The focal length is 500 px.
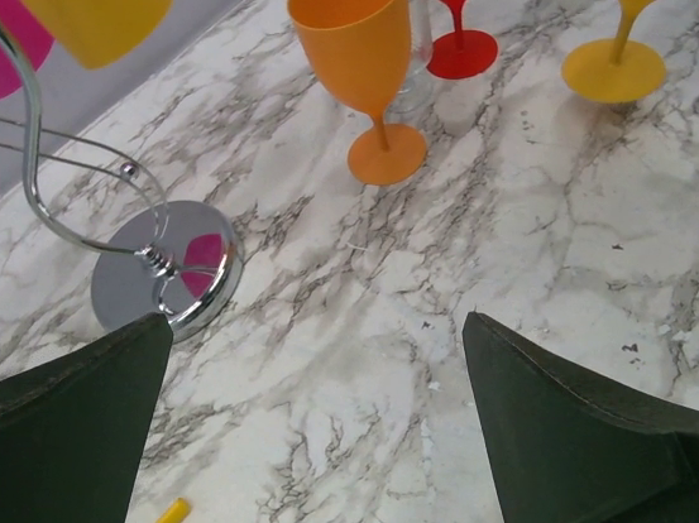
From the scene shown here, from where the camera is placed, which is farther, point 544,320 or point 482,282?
point 482,282

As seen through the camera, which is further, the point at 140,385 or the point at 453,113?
the point at 453,113

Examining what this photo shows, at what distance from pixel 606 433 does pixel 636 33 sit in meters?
0.53

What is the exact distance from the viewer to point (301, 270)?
42.7 cm

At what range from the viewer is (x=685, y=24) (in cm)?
46.5

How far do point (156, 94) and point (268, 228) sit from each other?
29.2 cm

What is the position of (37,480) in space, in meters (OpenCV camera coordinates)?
(-0.053, 0.037, 0.083)

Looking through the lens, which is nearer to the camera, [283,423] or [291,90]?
[283,423]

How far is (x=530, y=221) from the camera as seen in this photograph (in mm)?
400

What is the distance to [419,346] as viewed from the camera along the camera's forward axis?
369 mm

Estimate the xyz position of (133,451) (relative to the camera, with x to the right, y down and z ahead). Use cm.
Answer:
(-5.4, 4.7, 12.2)

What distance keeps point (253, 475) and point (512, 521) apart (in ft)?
0.91

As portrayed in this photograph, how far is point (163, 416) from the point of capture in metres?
0.39

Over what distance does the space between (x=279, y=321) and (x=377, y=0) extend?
25.8 cm

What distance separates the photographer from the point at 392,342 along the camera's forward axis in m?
0.38

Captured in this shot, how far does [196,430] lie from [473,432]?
0.21 metres

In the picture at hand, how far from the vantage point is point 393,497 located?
1.054ft

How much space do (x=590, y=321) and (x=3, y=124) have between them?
0.64m

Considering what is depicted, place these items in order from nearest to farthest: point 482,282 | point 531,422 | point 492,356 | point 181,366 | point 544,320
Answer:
point 531,422 → point 492,356 → point 544,320 → point 482,282 → point 181,366

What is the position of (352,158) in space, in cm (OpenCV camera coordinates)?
(0.2, -9.9, 47.7)

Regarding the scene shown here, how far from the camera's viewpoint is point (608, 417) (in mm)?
74

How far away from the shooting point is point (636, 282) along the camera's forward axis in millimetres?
355

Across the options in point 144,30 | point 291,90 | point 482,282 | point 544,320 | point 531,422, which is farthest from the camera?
point 291,90
